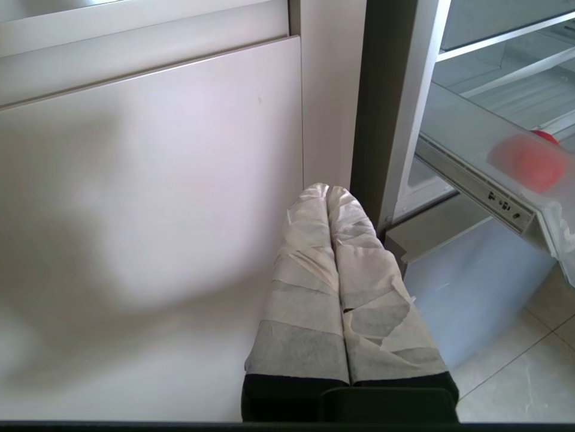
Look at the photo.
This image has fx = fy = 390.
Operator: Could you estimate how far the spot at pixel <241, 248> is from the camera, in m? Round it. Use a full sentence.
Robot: The z-distance from the camera to the spot at pixel <241, 248> is 0.46 m.
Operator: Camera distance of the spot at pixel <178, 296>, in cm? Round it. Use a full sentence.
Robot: In this image, the depth of the spot at pixel <178, 296> is roughly 46 cm.
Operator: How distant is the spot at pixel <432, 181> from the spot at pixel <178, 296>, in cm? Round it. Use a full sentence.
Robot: In the real scene, the spot at pixel <178, 296> and the spot at pixel <432, 181> are separated by 37 cm, point to point.
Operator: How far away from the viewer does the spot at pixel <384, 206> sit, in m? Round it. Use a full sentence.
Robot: The depth of the spot at pixel <384, 206> is 0.52 m.
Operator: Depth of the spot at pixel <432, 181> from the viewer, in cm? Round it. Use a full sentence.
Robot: Looking through the camera, the spot at pixel <432, 181> is about 55 cm away.
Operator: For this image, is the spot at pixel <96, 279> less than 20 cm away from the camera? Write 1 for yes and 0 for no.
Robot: 0
